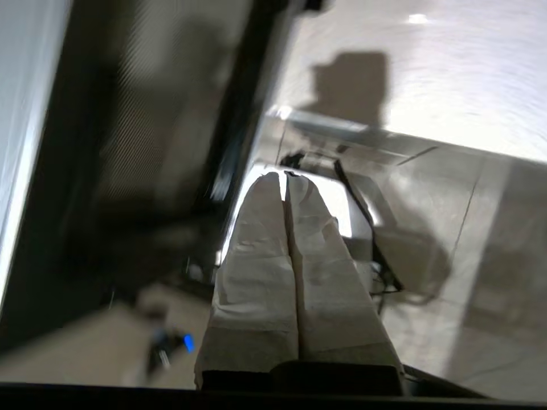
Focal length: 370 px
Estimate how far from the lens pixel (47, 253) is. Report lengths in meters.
around 0.14 m

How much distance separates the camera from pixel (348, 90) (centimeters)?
around 37 cm

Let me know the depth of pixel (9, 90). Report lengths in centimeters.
around 12 cm

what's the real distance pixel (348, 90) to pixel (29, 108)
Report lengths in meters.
around 0.31 m

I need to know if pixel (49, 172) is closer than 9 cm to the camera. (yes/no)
no

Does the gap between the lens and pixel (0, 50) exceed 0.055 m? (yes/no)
yes

